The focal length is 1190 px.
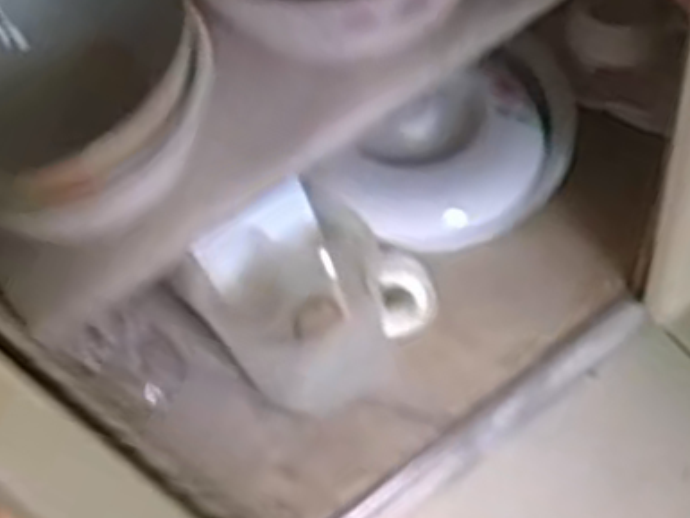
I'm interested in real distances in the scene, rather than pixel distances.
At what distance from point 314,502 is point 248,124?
14.01 inches

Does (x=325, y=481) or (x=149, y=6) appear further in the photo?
(x=325, y=481)

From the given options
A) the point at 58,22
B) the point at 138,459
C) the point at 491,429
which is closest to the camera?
the point at 138,459

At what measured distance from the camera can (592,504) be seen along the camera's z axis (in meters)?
1.003

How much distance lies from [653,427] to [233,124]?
55.0 centimetres

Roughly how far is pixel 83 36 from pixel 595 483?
606mm

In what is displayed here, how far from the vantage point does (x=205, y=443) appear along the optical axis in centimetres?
91.4

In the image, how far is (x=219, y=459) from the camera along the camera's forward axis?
2.972 feet

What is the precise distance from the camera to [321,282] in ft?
2.767

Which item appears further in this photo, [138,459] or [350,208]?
[350,208]

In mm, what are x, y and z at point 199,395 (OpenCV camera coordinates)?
(-112, 105, 934)

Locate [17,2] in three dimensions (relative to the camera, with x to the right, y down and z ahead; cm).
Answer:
(-16.0, -12.6, 59.0)

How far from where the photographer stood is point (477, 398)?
0.905m

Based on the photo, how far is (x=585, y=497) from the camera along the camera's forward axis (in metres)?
1.007

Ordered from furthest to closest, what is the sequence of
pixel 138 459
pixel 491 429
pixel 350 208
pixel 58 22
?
pixel 491 429 → pixel 350 208 → pixel 58 22 → pixel 138 459

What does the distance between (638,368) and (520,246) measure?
0.600 ft

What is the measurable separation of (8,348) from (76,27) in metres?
0.394

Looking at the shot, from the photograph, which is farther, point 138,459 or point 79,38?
point 79,38

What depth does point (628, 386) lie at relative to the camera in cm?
103.9

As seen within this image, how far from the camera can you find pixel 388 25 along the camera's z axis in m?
0.579

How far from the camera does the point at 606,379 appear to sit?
104.7cm

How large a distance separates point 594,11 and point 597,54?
0.123 feet

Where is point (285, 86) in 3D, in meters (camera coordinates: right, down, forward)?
(-0.031, -0.092, 0.637)
